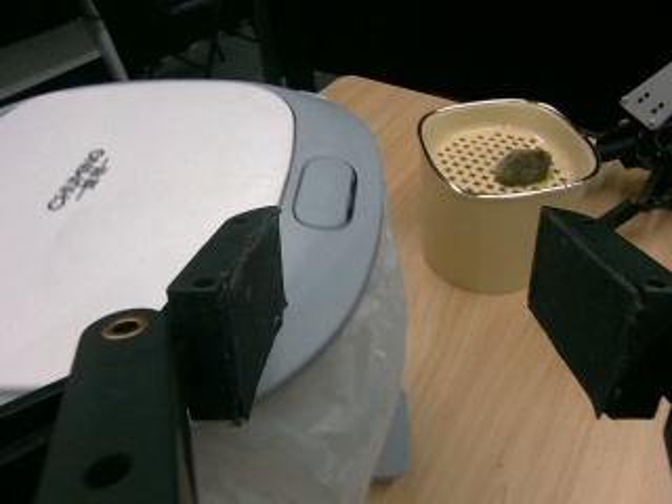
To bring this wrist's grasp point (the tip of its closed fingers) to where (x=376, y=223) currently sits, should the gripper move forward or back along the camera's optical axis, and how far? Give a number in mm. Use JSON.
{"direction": "forward", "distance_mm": 52}

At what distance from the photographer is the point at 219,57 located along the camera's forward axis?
7.872ft

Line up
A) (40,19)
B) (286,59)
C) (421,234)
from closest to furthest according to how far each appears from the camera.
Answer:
(421,234)
(286,59)
(40,19)

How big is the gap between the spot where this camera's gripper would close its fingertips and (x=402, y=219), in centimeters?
41.5

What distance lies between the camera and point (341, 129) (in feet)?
0.66

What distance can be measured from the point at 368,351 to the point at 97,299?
8.6cm

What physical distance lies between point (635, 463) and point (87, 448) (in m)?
0.39

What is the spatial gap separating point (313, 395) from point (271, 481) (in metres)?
0.03

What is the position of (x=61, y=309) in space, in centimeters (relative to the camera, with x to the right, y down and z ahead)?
(-8.1, 1.7, 14.3)

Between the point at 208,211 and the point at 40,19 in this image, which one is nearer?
the point at 208,211

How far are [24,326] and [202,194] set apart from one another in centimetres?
6.8

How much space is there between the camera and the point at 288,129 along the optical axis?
0.20 metres

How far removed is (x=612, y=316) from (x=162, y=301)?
11.5 centimetres

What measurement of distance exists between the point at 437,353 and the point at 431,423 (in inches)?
2.49

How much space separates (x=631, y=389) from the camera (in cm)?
7.4

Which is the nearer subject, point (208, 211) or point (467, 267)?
point (208, 211)

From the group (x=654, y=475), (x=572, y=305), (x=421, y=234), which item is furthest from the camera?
(x=421, y=234)

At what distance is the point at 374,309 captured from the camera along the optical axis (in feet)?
0.51

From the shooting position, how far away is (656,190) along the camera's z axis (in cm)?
43.2

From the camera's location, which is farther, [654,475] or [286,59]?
[286,59]

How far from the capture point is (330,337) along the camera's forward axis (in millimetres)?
134

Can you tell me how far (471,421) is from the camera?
0.35m

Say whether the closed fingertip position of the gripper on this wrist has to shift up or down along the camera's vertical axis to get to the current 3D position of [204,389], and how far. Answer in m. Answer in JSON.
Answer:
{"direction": "down", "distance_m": 0.022}

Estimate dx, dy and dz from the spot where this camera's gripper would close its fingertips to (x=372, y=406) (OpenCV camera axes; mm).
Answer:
(-7, 53, 51)

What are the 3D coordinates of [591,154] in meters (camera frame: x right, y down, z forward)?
(0.215, -0.083, 0.365)

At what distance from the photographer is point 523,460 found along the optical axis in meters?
0.33

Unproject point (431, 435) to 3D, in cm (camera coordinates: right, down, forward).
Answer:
(7.4, 14.3, 34.8)
